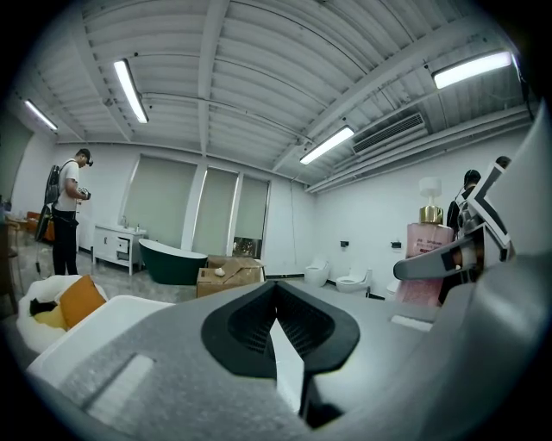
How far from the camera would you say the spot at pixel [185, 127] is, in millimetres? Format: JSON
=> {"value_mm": 1927}
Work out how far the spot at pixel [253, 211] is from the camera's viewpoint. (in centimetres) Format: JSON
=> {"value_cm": 328.2}
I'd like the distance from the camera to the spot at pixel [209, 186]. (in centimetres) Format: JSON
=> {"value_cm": 288.6}
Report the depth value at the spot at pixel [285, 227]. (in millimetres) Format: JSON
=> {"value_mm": 3490}
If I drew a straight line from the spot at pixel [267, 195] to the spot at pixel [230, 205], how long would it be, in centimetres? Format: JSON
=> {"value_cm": 101.3}
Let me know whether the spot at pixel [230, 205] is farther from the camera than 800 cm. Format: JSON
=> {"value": false}
